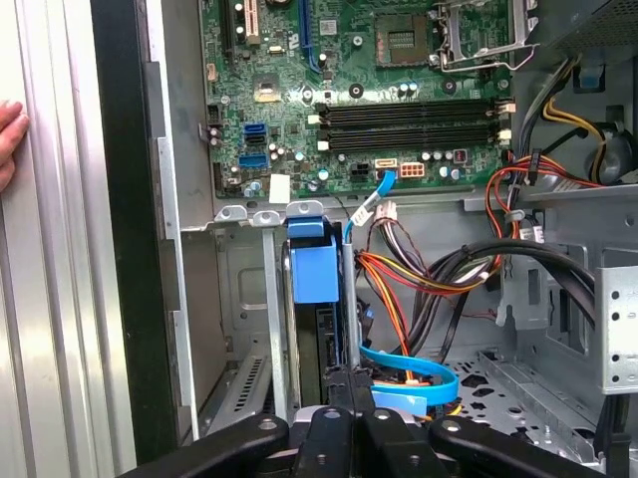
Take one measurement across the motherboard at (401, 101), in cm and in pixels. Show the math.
Physical size ≈ 24.3 cm
Opposite edges: (207, 101), (509, 101)
Apparent size = 509 - 207 = 302 px
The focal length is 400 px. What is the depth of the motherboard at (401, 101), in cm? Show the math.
Distance = focal length * physical size / apparent size = 400 * 24.3 / 302 = 32.2 cm
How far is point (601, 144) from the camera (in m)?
0.28
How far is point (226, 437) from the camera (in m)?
0.10
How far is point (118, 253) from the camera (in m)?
0.17
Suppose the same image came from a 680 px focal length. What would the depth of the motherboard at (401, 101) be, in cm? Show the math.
Distance = focal length * physical size / apparent size = 680 * 24.3 / 302 = 54.7 cm
